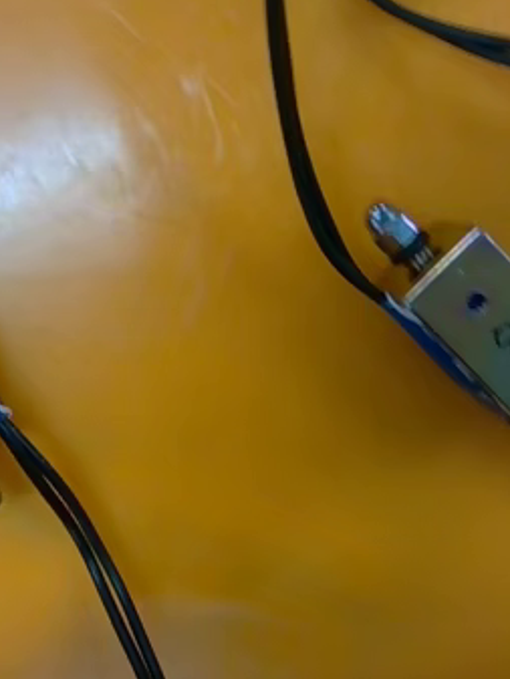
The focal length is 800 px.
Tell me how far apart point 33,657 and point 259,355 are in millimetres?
59

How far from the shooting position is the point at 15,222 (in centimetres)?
11.1

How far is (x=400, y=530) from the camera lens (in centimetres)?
12.1

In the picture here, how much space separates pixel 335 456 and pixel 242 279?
0.030 m

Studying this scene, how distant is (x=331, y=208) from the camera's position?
0.374 ft

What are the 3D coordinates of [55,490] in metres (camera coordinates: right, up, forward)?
(-0.029, -0.022, 0.114)

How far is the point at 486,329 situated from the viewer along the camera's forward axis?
103 millimetres

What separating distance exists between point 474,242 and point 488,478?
0.039 metres

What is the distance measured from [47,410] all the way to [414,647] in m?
0.067

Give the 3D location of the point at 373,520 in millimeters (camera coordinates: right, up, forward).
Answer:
(18, -27, 121)

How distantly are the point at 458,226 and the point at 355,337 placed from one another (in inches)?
0.84

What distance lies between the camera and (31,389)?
0.115 m

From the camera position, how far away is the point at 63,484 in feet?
0.376

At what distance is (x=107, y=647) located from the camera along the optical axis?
4.77 inches

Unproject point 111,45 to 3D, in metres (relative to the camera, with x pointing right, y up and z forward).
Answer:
(-0.020, 0.041, 0.109)

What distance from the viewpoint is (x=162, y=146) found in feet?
0.365

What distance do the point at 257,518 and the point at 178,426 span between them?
1.9cm

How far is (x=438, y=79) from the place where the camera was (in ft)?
0.369
